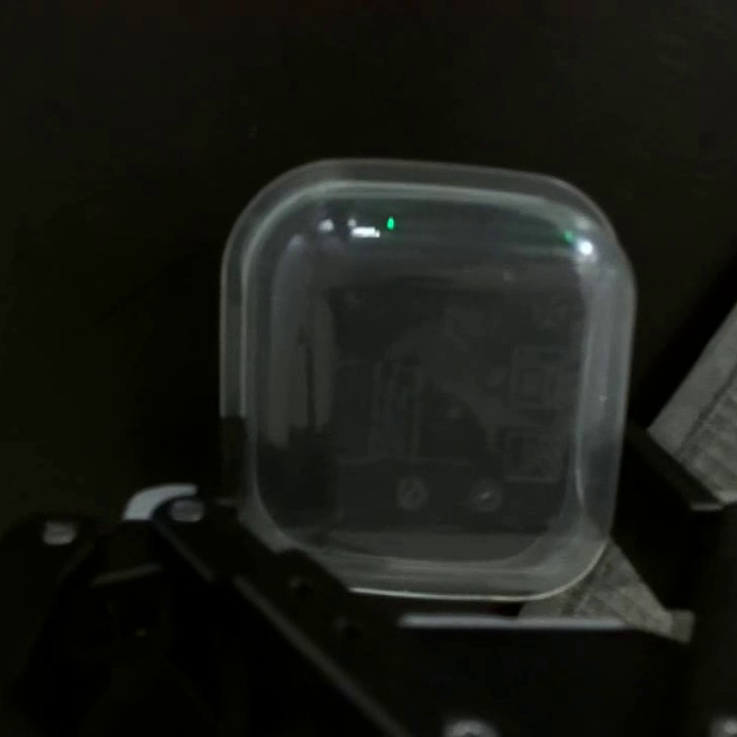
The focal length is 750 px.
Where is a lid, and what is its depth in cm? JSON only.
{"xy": [430, 277], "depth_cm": 14.8}
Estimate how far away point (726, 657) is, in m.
0.080
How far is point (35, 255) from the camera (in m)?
0.169
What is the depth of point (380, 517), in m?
0.156
